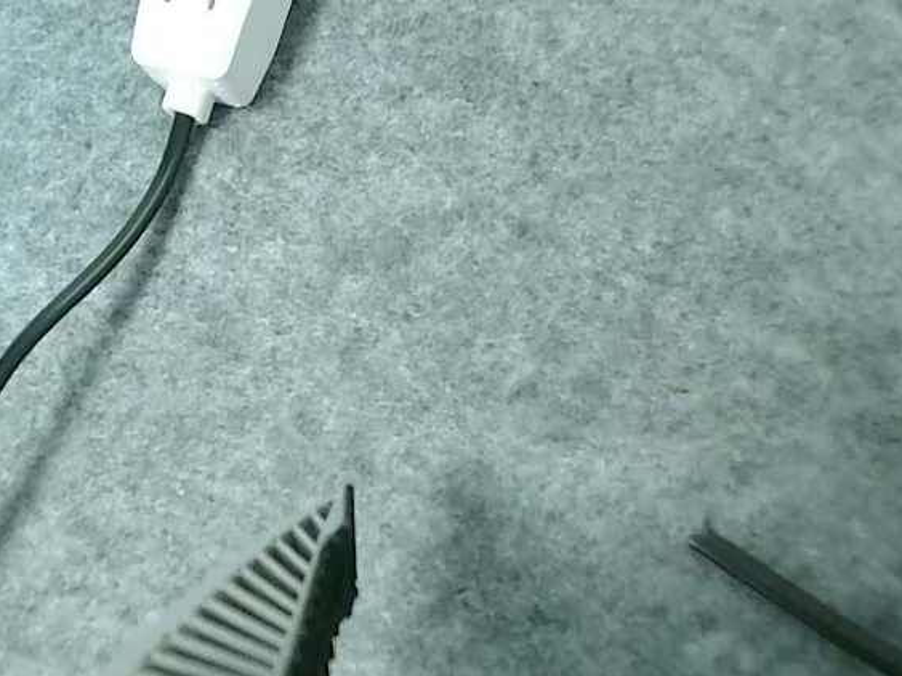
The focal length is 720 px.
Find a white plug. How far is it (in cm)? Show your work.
Pixel: (205, 48)
Edges: (136, 61), (269, 61)
Apparent span = 269 - 136 = 133 px
Real span ~ 3.2 cm
Depth = focal length * real span / apparent span = 720 * 3.2 / 133 = 17.3 cm
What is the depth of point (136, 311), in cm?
17.7
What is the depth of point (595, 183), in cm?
16.8
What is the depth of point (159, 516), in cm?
16.2
